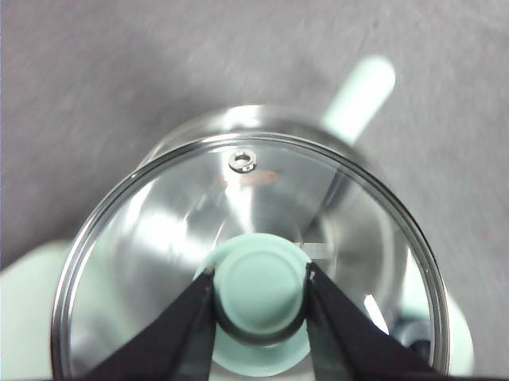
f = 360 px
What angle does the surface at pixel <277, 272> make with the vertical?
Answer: 83 deg
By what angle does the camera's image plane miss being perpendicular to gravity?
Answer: 18 deg
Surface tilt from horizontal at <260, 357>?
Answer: 35 deg
